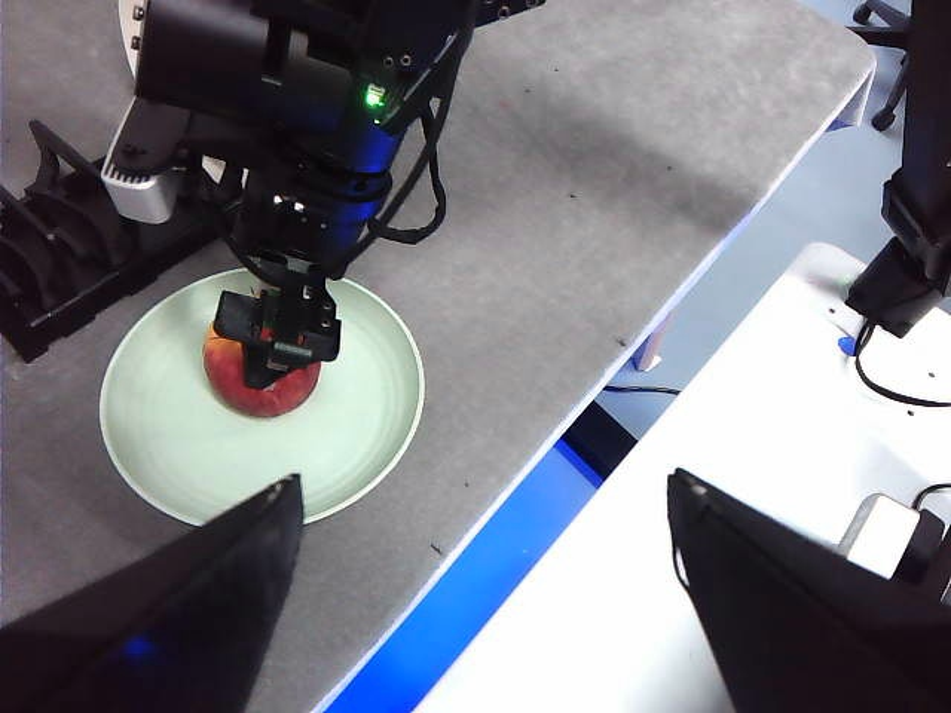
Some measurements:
fingertips nearer the green plate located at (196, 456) or the apple:
the apple
